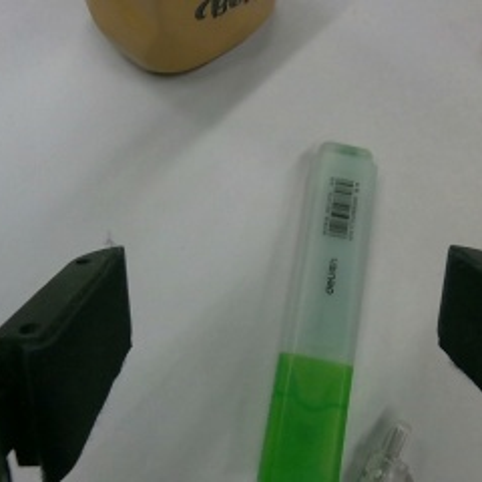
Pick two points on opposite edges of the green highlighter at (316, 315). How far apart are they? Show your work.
Real size ~ 2.2 cm
Edges: (290, 311), (355, 322)
Size in pixels = sqrt((355 - 290)**2 + (322 - 311)**2) = 66 px
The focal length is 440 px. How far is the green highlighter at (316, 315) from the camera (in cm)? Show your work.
Distance = focal length * real size / size in pixels = 440 * 2.2 / 66 = 14.7 cm
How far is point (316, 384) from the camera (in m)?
0.136
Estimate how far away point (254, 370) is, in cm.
15.2
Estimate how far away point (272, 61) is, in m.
0.195
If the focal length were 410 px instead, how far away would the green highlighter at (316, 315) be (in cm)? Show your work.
Distance = focal length * real size / size in pixels = 410 * 2.2 / 66 = 13.7 cm
